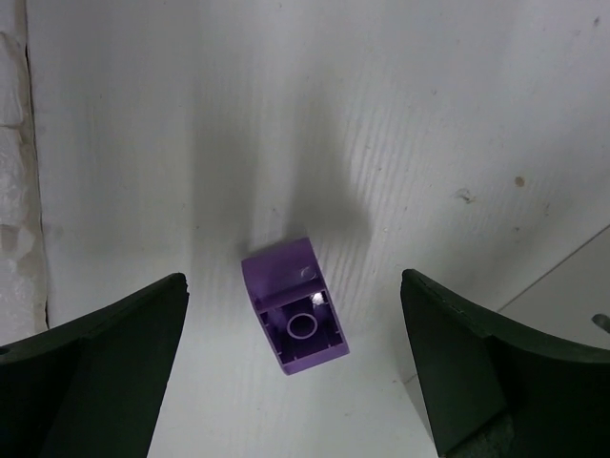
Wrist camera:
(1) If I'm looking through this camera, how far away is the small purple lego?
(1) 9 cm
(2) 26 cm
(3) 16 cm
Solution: (3)
